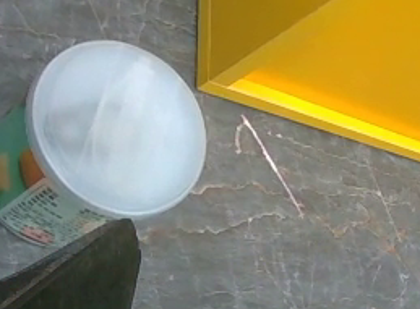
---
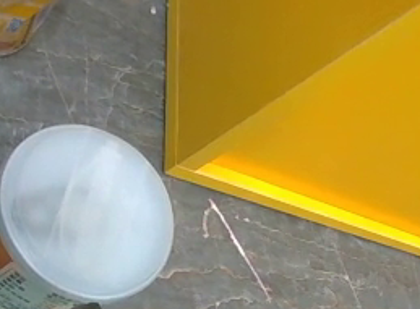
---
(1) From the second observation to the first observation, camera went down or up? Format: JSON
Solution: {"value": "down"}
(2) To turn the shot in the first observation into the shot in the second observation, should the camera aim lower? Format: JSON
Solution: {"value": "no"}
